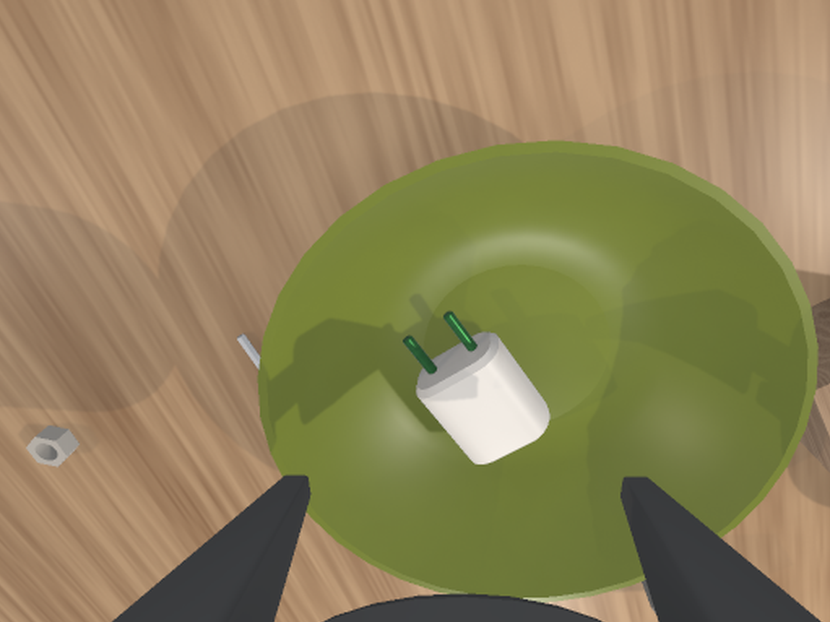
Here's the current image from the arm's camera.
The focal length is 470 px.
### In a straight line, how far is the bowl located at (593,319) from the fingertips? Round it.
Around 9 cm

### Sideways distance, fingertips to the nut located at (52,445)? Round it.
Left 19 cm

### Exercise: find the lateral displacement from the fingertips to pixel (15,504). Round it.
Left 23 cm

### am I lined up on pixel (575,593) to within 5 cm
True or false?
False

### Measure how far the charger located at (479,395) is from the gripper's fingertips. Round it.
Around 4 cm

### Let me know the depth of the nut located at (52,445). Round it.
Around 22 cm

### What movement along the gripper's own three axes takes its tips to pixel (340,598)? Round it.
Left 7 cm, then down 16 cm, then forward 8 cm

